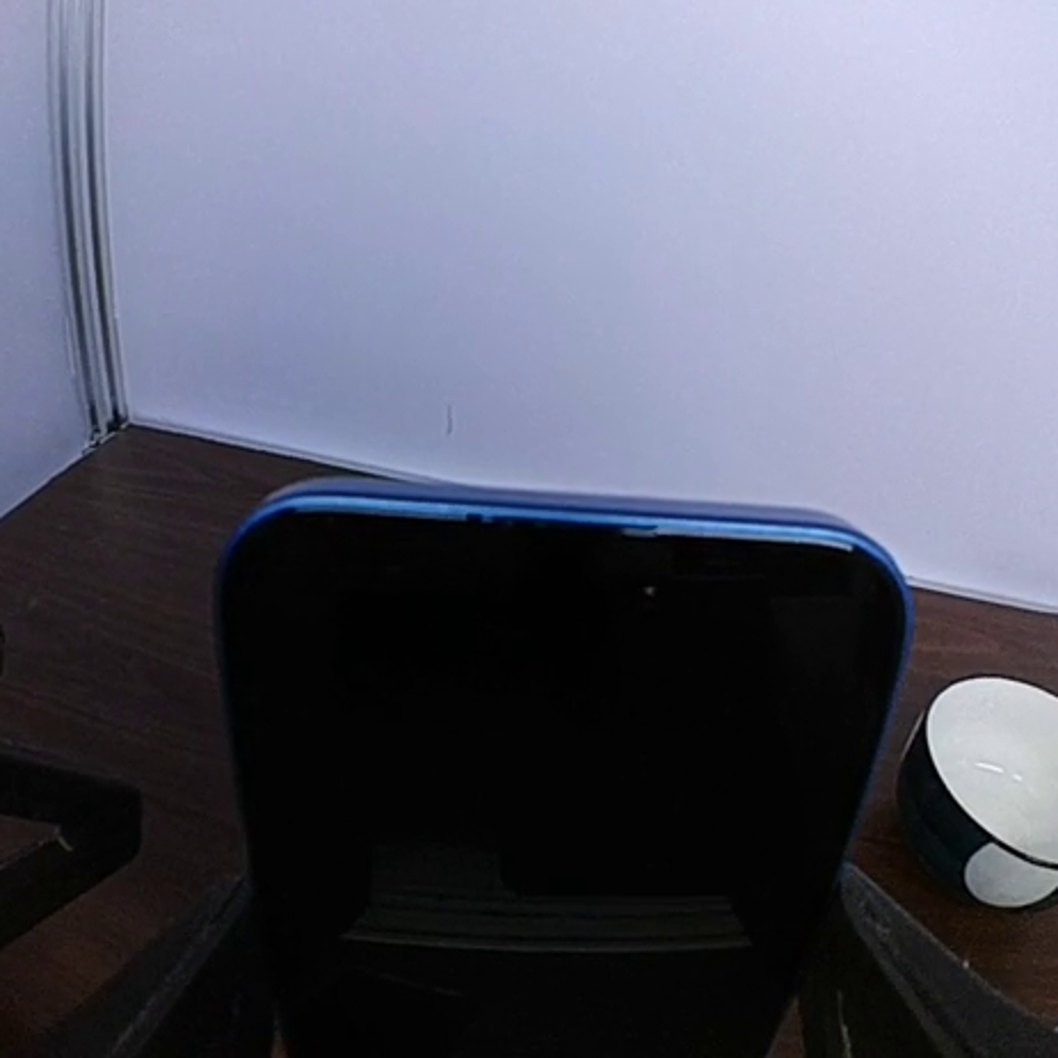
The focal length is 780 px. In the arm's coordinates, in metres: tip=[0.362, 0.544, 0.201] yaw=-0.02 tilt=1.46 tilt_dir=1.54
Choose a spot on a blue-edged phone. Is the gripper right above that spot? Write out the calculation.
Blue-edged phone: at (560, 736)
Spot straight below the gripper: (535, 919)
Offset right in the image ≈ 0.000 m
Offset up in the image ≈ 0.003 m
Image right, in the arm's axes = (cos(yaw), sin(yaw)) = (cos(-0.02), sin(-0.02)) = (1.000, -0.020)
Image up, in the arm's axes = (-sin(yaw), cos(yaw)) = (0.020, 1.000)
Move = offset right * image right + offset up * image up = 0.000 * (1.000, -0.020) + 0.003 * (0.020, 1.000) = (0.000, 0.003) m
Target = tip + move = (0.362, 0.544) + (0.000, 0.003) = (0.362, 0.547) m
Length of the move = sqrt(0.000^2 + 0.003^2) = 0.003 m
Lined up (within 0.02 m)? 0.003 < 0.02, so yes
